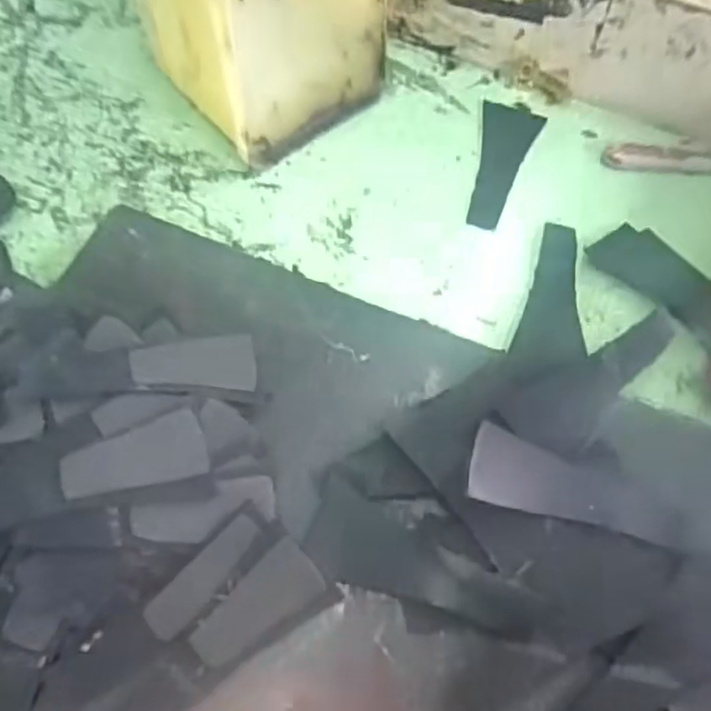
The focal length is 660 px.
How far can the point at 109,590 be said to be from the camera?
262mm

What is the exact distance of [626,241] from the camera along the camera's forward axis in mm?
394

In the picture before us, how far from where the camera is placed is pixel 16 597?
10.16 inches

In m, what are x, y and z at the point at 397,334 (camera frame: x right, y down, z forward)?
(0.021, -0.011, 0.338)

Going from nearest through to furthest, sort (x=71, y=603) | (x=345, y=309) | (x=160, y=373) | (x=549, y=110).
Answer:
(x=71, y=603), (x=160, y=373), (x=345, y=309), (x=549, y=110)

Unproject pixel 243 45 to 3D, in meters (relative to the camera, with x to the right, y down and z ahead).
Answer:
(-0.058, -0.161, 0.343)

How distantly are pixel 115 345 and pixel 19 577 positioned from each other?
0.103 m

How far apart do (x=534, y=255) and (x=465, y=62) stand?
0.537ft

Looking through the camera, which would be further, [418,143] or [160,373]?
[418,143]

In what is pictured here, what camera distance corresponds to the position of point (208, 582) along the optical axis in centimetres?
26.9

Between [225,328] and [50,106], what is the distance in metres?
0.226

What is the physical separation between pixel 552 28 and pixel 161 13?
23.8 centimetres

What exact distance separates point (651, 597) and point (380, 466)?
0.412 ft

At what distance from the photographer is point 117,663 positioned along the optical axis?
26.1 cm

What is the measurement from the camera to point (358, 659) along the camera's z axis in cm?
26.9

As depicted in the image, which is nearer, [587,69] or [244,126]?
[244,126]

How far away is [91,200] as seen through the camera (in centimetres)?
39.8

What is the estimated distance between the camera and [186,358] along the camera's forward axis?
0.987 ft

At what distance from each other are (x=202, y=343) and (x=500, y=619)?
177mm

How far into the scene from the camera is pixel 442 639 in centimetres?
27.1

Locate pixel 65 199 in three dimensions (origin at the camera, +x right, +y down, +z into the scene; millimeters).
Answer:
(-175, -94, 397)

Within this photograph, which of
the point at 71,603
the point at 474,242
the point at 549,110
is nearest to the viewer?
the point at 71,603
